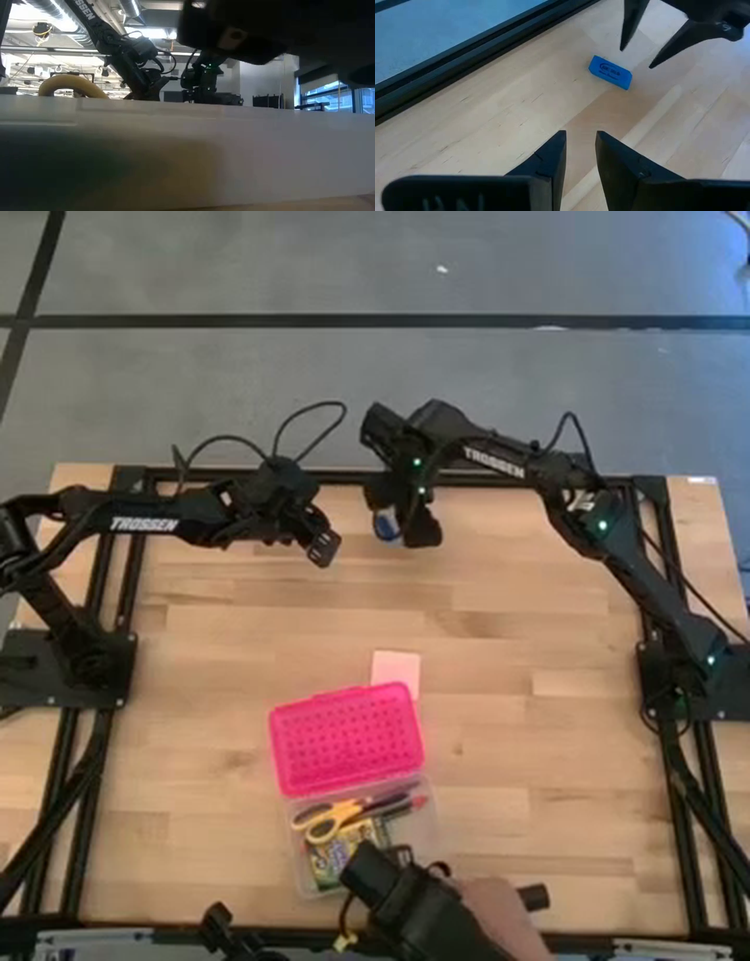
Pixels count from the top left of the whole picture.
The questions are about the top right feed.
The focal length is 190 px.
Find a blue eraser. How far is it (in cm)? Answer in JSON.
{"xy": [610, 71], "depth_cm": 20.6}
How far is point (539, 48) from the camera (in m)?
0.210
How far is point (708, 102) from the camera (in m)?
0.222
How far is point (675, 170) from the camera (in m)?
0.184
